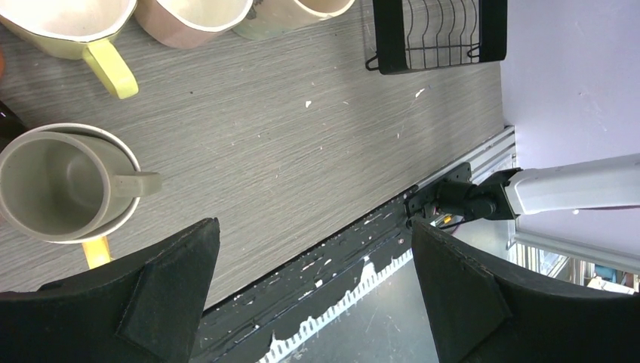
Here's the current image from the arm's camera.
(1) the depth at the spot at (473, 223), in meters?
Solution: 0.719m.
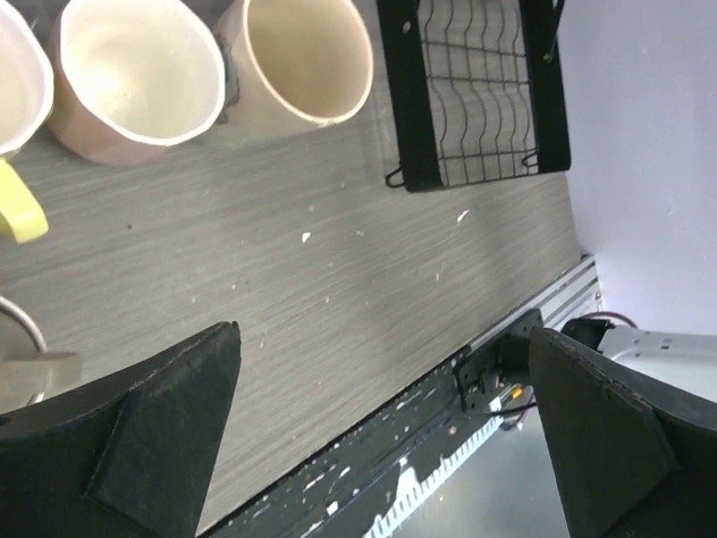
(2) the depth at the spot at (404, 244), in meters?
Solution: 0.535m.
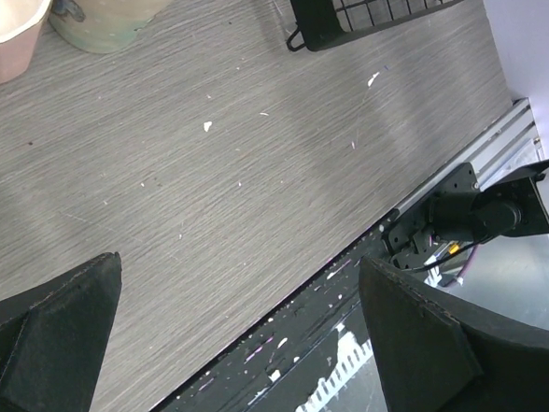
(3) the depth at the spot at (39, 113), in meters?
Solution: 0.294m.
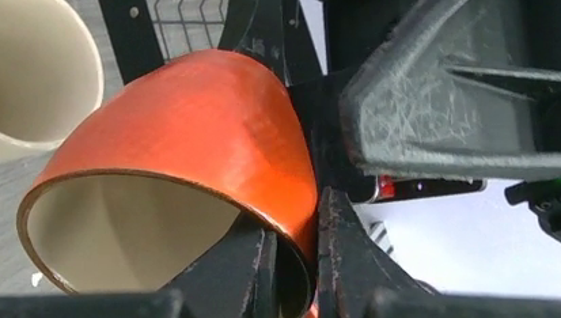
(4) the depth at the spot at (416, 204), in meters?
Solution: 0.880m.
